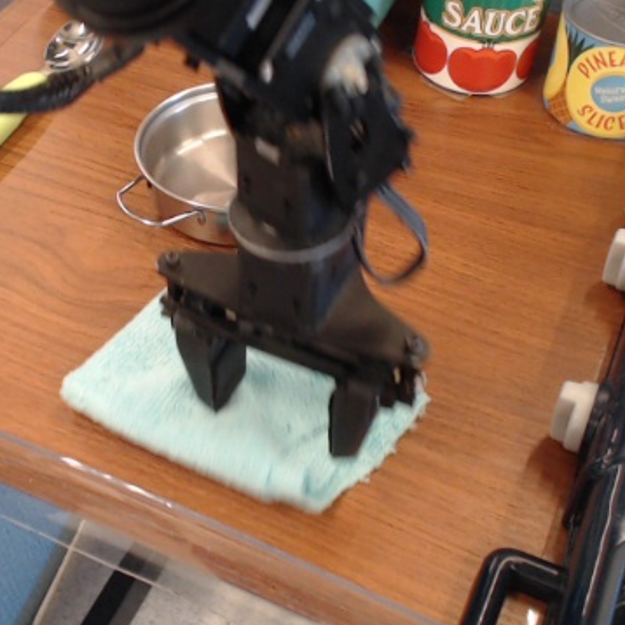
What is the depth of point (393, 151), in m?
0.315
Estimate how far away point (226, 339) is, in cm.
39.2
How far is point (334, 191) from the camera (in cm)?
30.4
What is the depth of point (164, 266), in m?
0.379
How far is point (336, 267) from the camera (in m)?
0.352
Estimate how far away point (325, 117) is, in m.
0.275
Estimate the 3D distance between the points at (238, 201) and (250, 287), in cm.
3.2
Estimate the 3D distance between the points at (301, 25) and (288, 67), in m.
0.010
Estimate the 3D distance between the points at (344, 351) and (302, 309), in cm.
3.5
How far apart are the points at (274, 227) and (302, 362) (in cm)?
7.2
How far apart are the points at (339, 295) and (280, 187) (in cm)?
7.0
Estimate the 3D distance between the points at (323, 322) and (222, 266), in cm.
4.3
